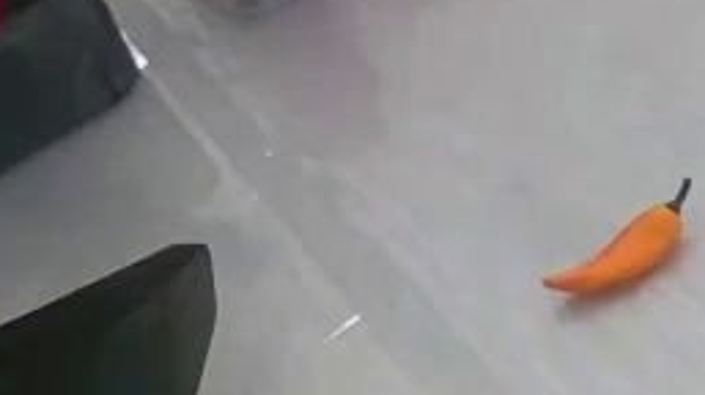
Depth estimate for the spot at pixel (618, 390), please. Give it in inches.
Somewhere near 10.9 in.
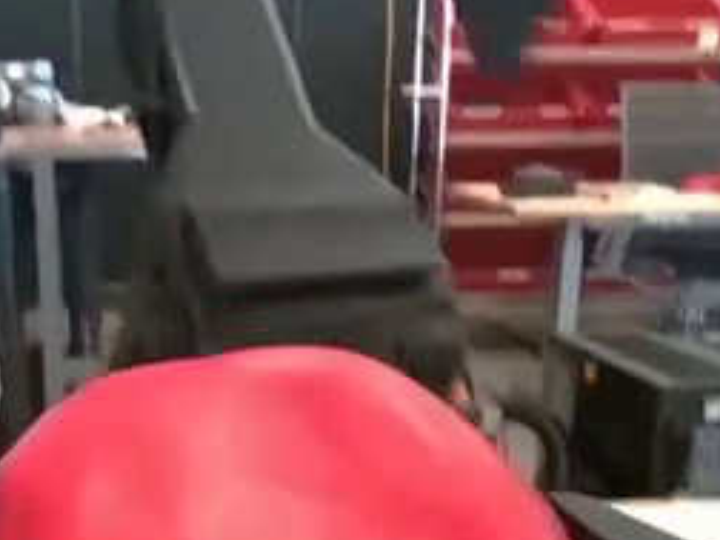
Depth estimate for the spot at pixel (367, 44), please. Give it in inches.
Somewhere near 162.3 in.
